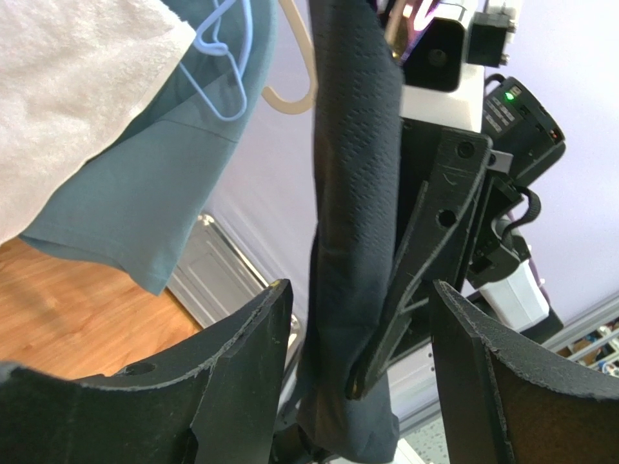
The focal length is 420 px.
end effector tip to the white towel near <60, 65> distance: 372 mm
end effector tip to the grey-blue garment near <114, 221> distance: 398 mm
